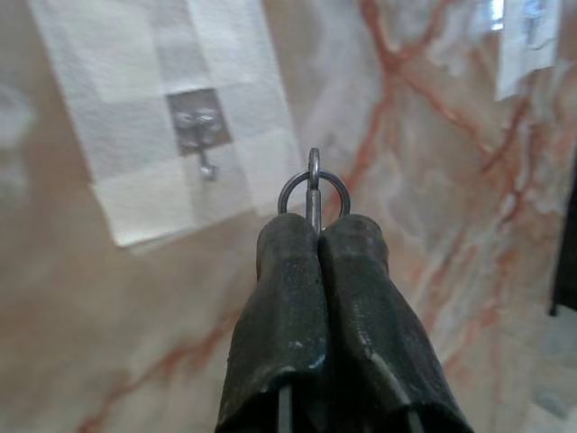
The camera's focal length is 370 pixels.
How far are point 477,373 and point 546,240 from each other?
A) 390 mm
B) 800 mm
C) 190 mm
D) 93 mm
C
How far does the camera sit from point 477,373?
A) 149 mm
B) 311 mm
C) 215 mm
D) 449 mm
D
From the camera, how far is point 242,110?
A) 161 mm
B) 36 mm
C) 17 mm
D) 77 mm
A
